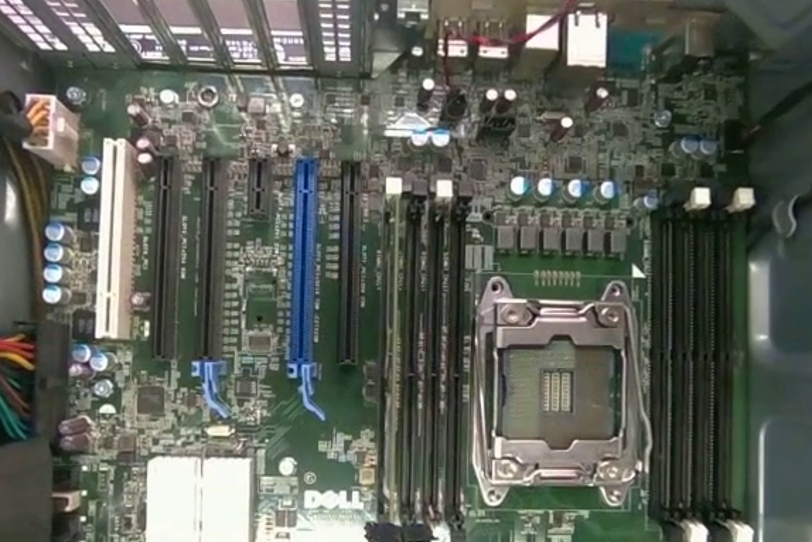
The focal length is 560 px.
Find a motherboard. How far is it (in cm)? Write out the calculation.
Location: (408, 293)
Endpoints: (71, 368), (740, 353)
Size in pixels = sqrt((740 - 71)^2 + (368 - 353)^2) = 669 px
Actual size ≈ 30.0 cm
Depth = focal length * actual size / size in pixels = 560 * 30.0 / 669 = 25.1 cm
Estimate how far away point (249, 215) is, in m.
0.250
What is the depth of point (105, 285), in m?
0.235
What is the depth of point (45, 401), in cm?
22.8
